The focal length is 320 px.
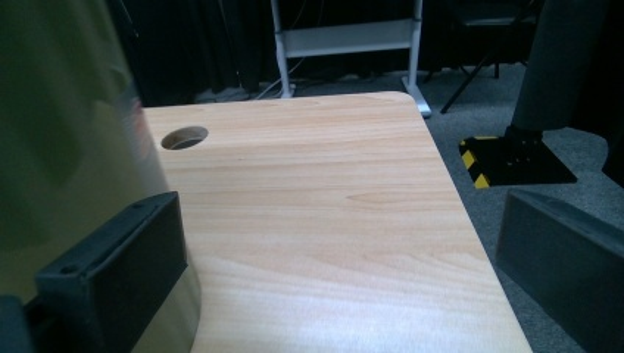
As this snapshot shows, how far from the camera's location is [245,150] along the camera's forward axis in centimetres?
30.6

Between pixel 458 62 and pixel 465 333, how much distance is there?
216.1cm

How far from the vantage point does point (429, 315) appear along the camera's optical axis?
0.535ft

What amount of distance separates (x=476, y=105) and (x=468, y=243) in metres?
1.72

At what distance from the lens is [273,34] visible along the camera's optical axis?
1906mm

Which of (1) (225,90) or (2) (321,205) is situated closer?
(2) (321,205)

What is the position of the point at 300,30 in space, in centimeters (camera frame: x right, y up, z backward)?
(-5.6, 80.4, -175.2)

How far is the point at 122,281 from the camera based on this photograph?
62mm

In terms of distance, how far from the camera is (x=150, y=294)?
72mm

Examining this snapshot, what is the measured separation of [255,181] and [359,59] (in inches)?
77.96

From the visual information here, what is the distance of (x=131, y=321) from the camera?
0.213 feet

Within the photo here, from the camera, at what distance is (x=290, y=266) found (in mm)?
195

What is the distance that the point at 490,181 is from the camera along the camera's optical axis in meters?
1.16

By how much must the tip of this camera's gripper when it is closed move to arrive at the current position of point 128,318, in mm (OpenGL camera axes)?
(-46, -22, 48)

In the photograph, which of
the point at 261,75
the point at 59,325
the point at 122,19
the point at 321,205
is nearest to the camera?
the point at 59,325

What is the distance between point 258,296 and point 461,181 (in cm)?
120.0

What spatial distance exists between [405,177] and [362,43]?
1692 millimetres

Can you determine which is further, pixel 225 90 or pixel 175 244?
pixel 225 90

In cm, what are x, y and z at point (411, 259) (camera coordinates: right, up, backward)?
(6.0, -5.0, -19.1)

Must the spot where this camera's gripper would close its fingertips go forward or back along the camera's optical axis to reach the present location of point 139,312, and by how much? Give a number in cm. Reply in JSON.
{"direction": "back", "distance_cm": 4.5}

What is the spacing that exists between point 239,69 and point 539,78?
1598 millimetres

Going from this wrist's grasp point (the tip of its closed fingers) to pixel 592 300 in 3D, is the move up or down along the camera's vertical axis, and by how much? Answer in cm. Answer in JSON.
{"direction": "down", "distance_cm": 1.9}

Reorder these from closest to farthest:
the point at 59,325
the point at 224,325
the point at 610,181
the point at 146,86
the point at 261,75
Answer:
the point at 59,325, the point at 224,325, the point at 610,181, the point at 146,86, the point at 261,75

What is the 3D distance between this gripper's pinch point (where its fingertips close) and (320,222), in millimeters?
113

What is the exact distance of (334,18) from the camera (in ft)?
5.93

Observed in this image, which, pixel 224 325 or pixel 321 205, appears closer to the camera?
pixel 224 325

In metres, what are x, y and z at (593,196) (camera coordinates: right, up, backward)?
(0.953, -0.067, -1.070)
